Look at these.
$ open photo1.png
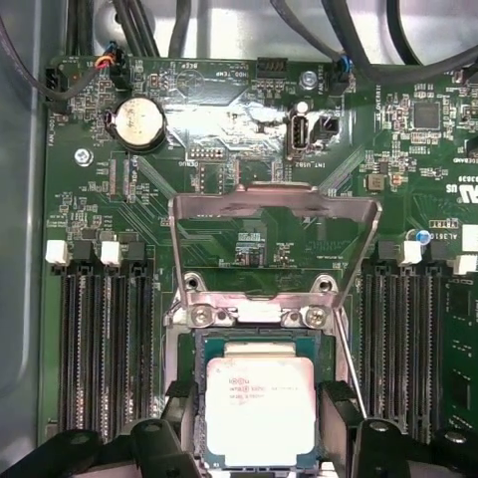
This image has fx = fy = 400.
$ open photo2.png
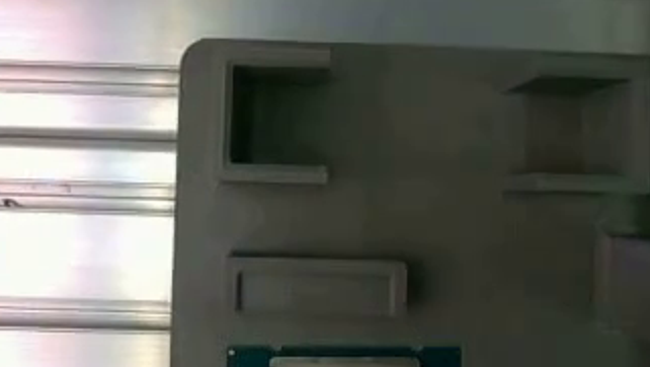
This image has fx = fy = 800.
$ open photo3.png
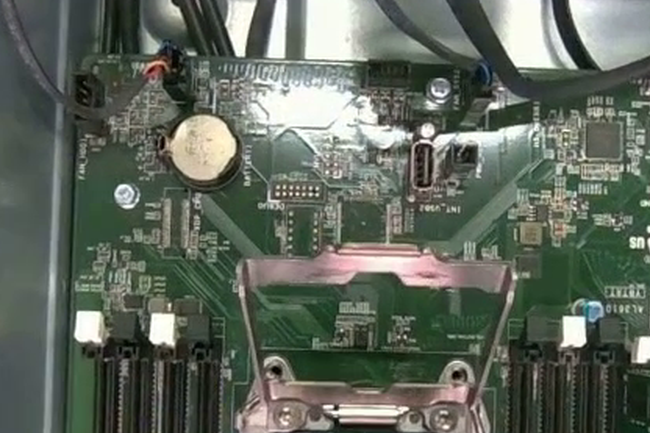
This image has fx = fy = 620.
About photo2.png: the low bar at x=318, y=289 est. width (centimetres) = 1.8
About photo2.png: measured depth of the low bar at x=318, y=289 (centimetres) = 25.4
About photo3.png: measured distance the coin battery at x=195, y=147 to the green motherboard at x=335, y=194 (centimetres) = 4.4
